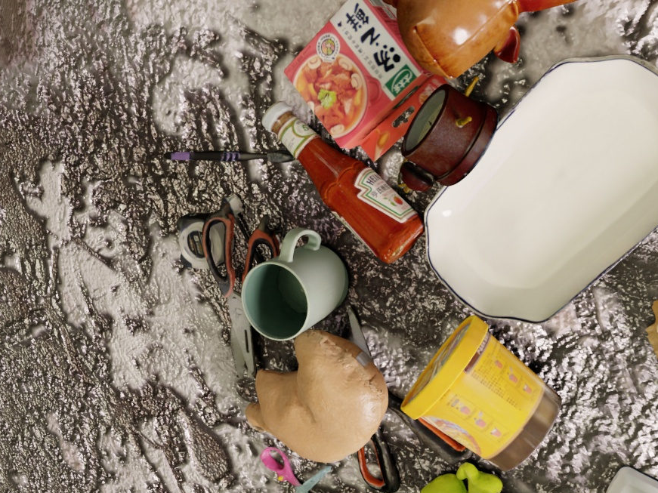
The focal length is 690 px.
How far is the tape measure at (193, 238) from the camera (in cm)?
83.9
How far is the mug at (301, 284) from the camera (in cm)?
74.3
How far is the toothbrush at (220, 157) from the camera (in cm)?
80.6
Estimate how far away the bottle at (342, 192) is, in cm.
71.9
